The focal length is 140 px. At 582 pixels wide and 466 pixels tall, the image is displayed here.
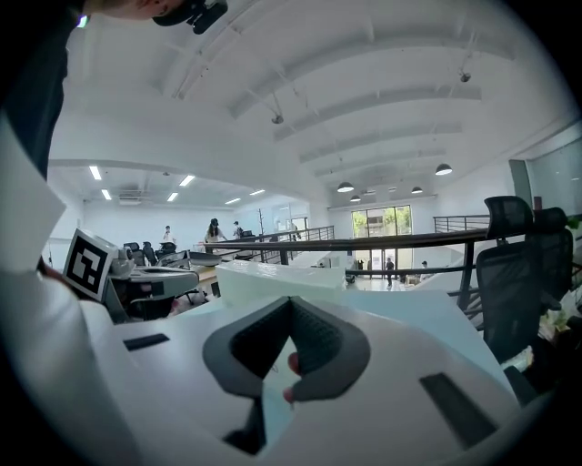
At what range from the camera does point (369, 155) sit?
4.317m

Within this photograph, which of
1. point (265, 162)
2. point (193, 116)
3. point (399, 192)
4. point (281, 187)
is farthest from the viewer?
point (399, 192)

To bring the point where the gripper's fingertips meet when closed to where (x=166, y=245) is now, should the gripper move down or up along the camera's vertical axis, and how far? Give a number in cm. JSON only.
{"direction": "down", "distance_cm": 20.6}

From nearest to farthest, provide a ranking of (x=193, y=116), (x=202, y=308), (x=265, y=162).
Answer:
(x=202, y=308) < (x=193, y=116) < (x=265, y=162)

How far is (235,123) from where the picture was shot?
2428 millimetres

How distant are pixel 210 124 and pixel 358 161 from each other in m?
5.148

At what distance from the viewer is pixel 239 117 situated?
7.618 ft

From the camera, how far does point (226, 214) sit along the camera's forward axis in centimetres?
632.6

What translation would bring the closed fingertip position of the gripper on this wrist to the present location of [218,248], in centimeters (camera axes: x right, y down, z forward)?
(-100.3, 21.8, 169.6)

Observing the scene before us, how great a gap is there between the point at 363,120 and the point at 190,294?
5679 mm

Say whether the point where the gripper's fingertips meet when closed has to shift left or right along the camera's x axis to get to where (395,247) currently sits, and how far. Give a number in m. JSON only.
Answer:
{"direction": "right", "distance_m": 0.688}

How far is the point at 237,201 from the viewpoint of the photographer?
6172 millimetres

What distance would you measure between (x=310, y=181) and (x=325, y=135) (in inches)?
86.39

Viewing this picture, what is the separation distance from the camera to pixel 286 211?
18.968 feet

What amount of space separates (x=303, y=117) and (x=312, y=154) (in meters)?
1.724

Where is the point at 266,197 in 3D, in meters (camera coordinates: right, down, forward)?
(-0.989, -1.372, 5.748)

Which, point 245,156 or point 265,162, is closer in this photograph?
point 245,156

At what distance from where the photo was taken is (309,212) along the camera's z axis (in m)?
5.521

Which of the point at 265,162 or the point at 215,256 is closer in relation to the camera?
the point at 215,256

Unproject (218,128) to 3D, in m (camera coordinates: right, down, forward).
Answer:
(-1.360, -1.914, 2.093)

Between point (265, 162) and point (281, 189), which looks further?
point (281, 189)

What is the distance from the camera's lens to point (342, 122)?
9.656ft

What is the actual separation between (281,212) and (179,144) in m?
4.591

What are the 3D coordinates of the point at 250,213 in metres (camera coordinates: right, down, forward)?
(-1.840, -0.725, 6.228)

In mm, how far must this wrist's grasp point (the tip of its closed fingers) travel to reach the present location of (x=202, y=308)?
797

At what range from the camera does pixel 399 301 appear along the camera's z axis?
1.684 feet

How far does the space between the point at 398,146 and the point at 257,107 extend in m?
4.579
